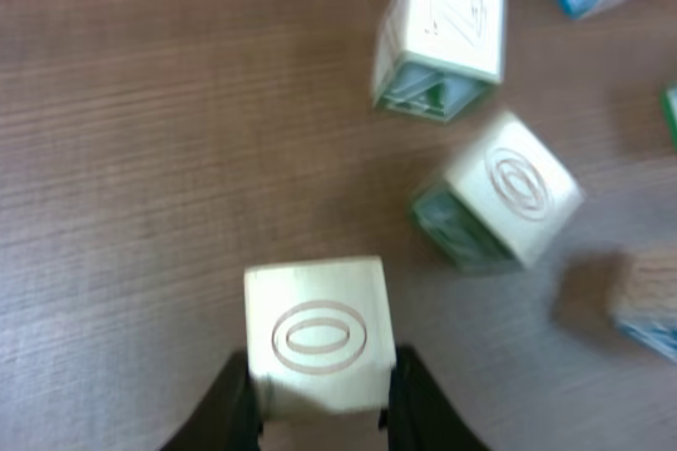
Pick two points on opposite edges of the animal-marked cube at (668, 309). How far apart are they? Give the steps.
Real size ~ 3.6 cm
Endpoints: (668, 246), (668, 356)
Size in pixels = 356 - 246 = 110 px
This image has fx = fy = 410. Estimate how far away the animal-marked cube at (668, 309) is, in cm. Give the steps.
Depth = focal length * real size / size in pixels = 410 * 3.6 / 110 = 13.4 cm
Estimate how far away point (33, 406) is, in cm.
10.4
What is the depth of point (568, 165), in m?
0.149
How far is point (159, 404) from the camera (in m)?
0.109
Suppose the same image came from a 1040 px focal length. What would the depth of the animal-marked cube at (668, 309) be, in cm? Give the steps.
Depth = focal length * real size / size in pixels = 1040 * 3.6 / 110 = 34.0 cm
